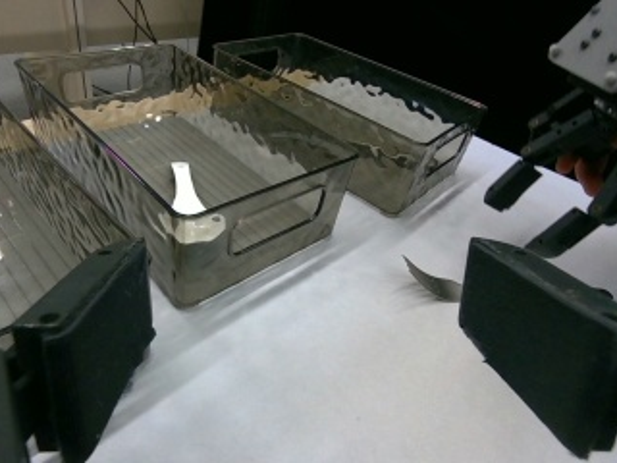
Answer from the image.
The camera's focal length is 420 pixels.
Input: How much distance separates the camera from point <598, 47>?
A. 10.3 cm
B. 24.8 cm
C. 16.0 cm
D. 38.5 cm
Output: B.
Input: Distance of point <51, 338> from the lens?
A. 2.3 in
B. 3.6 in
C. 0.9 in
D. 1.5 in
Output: A.
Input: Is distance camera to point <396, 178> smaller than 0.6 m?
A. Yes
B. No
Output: A.
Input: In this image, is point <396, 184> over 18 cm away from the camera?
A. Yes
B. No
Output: A.
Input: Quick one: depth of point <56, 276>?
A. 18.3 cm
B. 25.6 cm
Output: B.
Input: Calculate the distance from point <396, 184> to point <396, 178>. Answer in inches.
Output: 0.2 in
